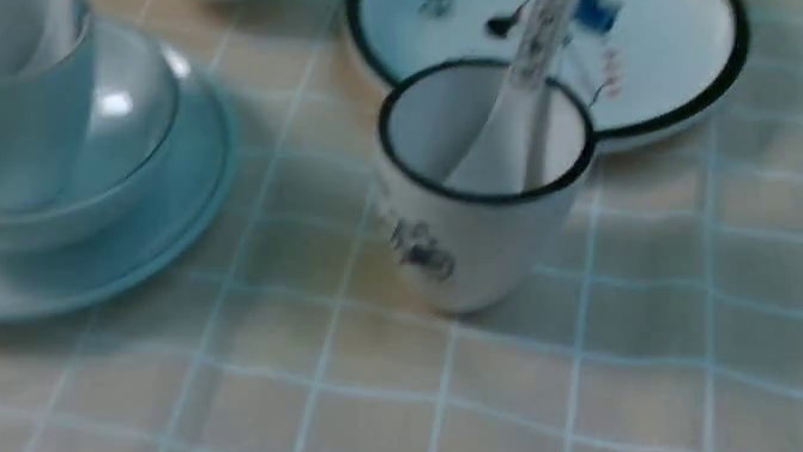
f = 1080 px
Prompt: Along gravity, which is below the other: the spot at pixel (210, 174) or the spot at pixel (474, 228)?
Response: the spot at pixel (210, 174)

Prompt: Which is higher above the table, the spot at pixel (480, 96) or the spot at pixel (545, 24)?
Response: the spot at pixel (545, 24)

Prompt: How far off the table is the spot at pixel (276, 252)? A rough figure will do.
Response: roughly 0.00 m

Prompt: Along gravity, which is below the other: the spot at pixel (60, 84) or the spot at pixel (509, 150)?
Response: the spot at pixel (509, 150)

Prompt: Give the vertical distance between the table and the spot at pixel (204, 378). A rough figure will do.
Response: roughly 0.00 m

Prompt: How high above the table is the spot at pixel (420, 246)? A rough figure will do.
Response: roughly 0.04 m

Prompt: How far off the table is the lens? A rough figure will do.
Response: roughly 0.33 m

